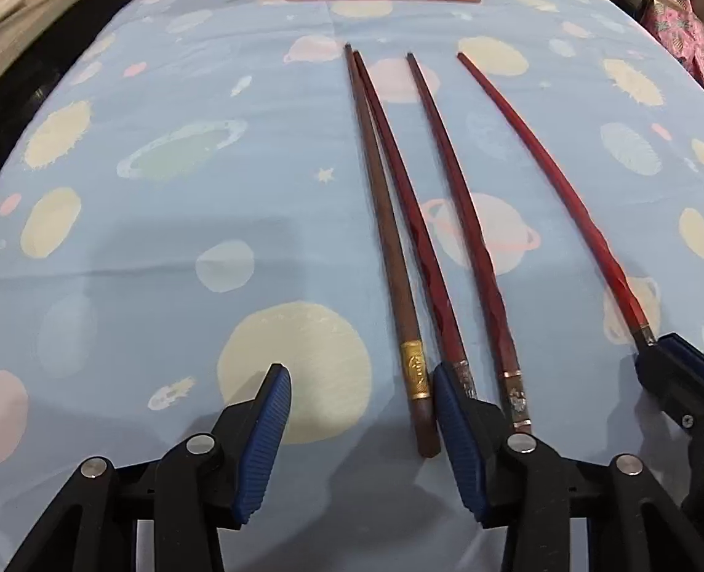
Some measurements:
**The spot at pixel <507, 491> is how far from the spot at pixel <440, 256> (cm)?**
9.9 centimetres.

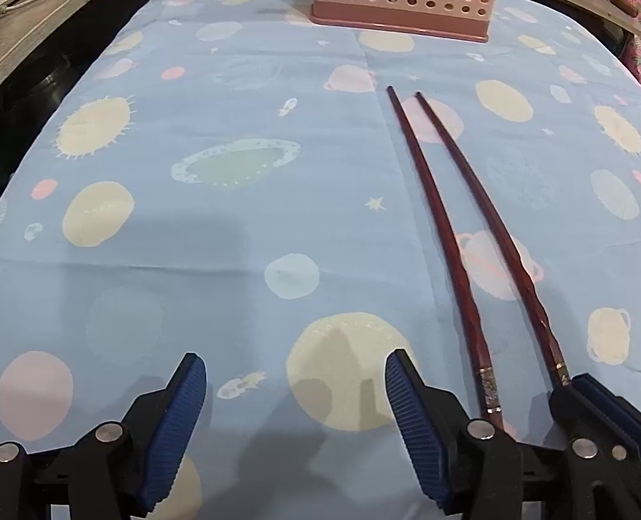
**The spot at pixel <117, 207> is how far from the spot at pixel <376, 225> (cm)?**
14.4 centimetres.

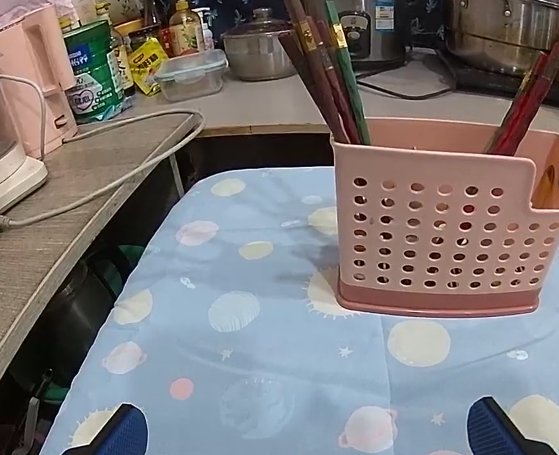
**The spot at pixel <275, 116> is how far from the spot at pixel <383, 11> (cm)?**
37.8 centimetres.

